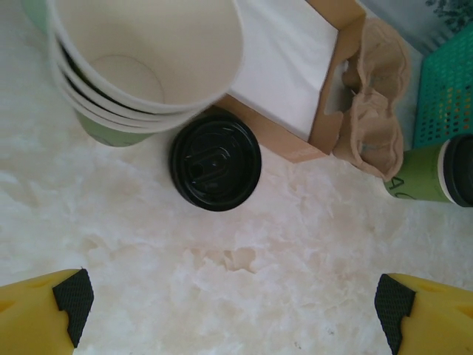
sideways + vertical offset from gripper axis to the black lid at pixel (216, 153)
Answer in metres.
0.017 to the left; 0.030 down

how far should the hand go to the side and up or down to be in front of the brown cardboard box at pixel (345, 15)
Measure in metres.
0.144 to the right; 0.100 up

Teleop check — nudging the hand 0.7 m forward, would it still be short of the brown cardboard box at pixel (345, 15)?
No

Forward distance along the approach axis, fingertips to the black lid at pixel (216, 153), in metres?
0.198

